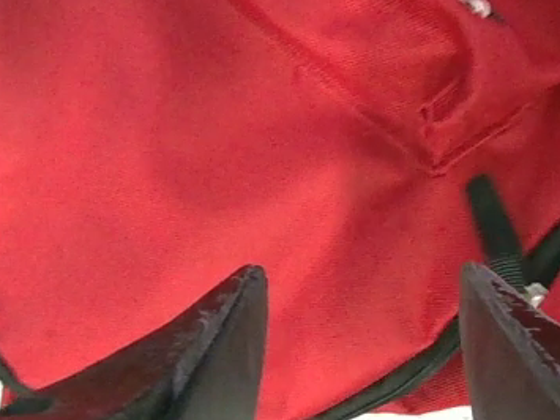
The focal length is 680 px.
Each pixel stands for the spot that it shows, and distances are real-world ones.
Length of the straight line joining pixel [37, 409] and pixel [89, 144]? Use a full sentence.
The Euclidean distance from pixel [37, 409] to pixel [89, 144] measures 224 mm.
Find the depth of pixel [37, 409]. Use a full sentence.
Pixel [37, 409] appears at a camera distance of 78 mm.
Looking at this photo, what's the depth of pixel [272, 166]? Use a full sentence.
Pixel [272, 166] is at a depth of 261 mm.
